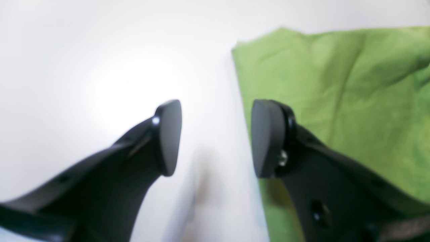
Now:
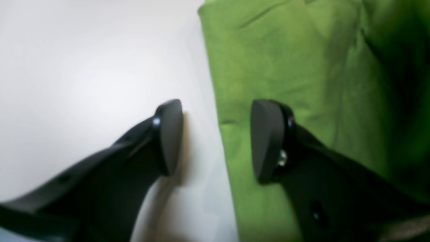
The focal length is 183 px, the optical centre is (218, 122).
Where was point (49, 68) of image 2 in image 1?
[131, 107]
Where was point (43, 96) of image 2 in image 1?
[128, 126]
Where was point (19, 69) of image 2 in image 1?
[112, 109]
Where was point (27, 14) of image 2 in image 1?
[114, 72]
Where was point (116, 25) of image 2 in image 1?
[171, 76]
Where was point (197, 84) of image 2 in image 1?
[226, 114]
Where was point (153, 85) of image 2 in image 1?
[197, 116]
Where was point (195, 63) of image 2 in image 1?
[224, 99]
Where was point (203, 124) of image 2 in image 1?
[231, 142]
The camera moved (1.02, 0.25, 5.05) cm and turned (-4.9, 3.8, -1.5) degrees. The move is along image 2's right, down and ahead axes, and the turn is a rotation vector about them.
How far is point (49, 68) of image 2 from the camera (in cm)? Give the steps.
Match in image 1: (131, 107)
Lens distortion: small
With the camera's turn undone = (131, 107) rotated by (4.9, -3.8, 1.5) degrees = (115, 88)
Disparity in x = 115 - 49 = 66 px
Pixels from centre = 115 - 218 = -103 px
Depth = (focal length * move right - pixels from centre * move ahead) / disparity = (183 * 1.02 - (-103) * 5.05) / 66 = (186.66 - (-520.15)) / 66 = 706.81 / 66 = 10.7 cm
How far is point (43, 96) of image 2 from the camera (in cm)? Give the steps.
Match in image 1: (128, 126)
Lens distortion: small
With the camera's turn undone = (128, 126) rotated by (4.9, -3.8, 1.5) degrees = (112, 108)
Disparity in x = 112 - 43 = 69 px
Pixels from centre = 112 - 218 = -106 px
Depth = (focal length * move right - pixels from centre * move ahead) / disparity = (183 * 1.02 - (-106) * 5.05) / 69 = (186.66 - (-535.3)) / 69 = 721.96 / 69 = 10.5 cm
